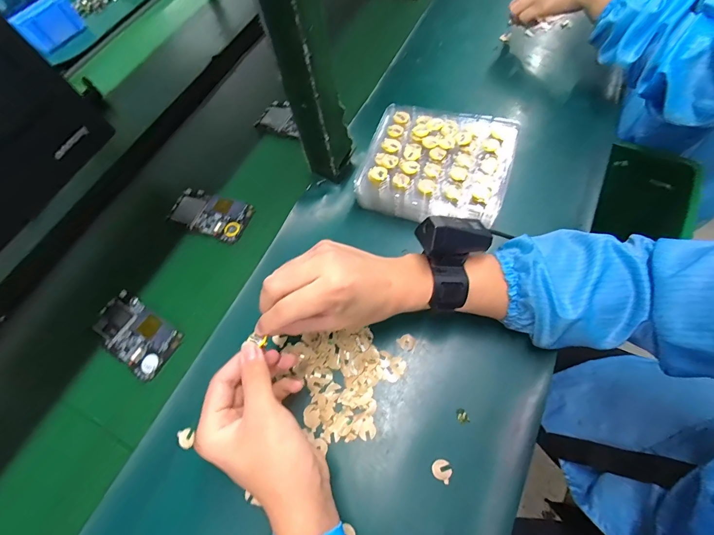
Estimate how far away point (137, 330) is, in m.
0.443
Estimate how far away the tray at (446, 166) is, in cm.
47.1
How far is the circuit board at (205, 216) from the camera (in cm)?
52.0
